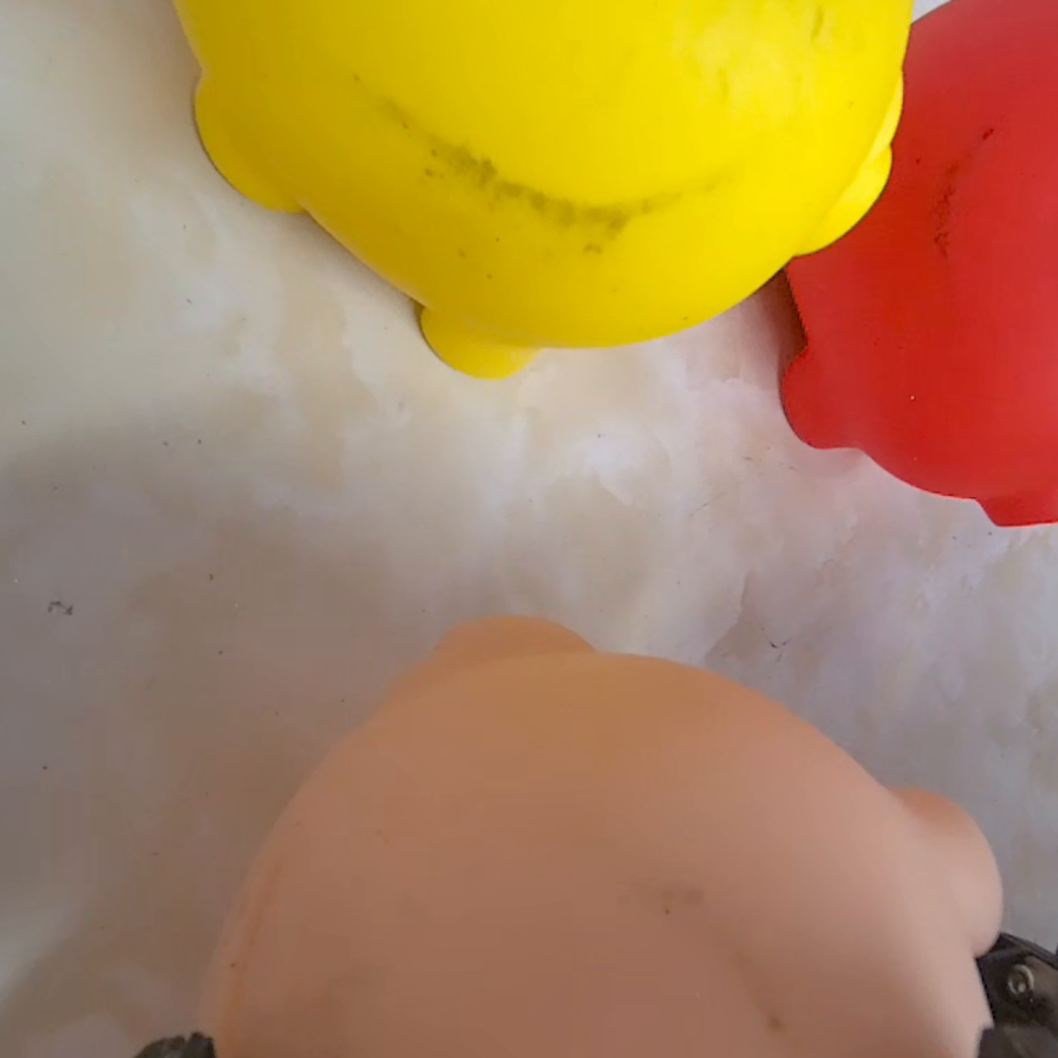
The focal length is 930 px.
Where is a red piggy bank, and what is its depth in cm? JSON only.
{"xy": [1037, 302], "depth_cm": 19.8}
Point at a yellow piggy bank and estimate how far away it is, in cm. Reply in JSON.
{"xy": [549, 2], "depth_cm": 10.7}
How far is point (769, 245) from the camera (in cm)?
14.2
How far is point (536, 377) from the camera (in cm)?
20.5
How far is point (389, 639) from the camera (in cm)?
17.4
